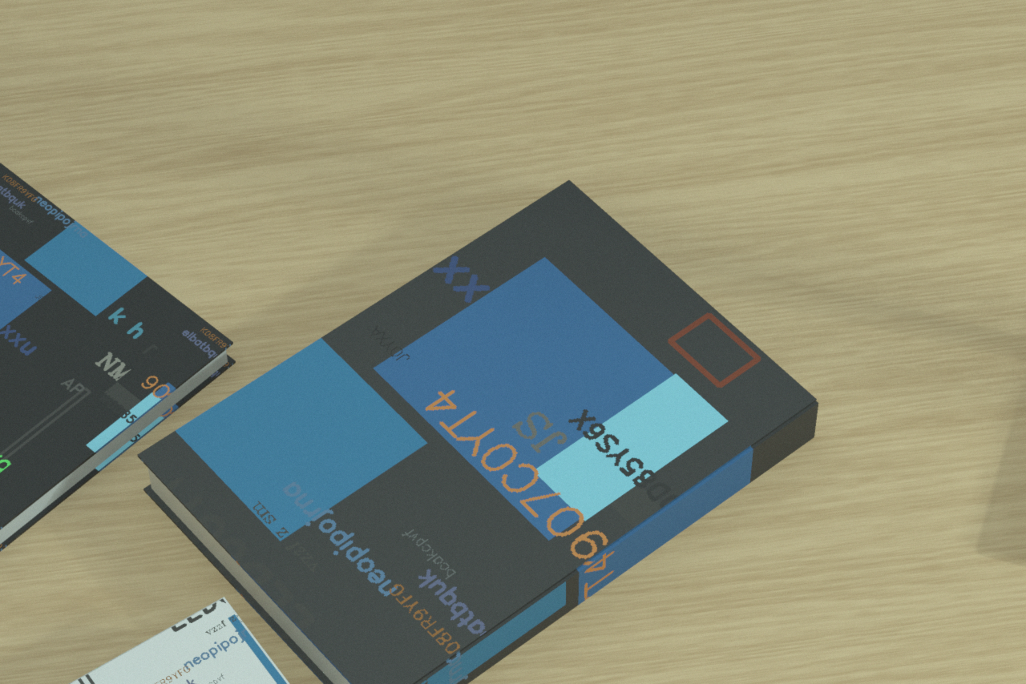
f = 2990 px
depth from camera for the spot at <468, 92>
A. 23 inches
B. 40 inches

B

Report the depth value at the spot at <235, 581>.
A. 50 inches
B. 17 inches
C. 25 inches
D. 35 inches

D

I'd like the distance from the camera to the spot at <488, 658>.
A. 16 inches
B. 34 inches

B

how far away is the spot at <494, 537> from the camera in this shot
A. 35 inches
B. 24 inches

A

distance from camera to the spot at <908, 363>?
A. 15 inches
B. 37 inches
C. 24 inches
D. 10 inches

B

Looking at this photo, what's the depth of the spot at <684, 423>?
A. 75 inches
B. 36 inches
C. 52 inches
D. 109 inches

B

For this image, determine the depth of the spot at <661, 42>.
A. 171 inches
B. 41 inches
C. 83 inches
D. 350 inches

B

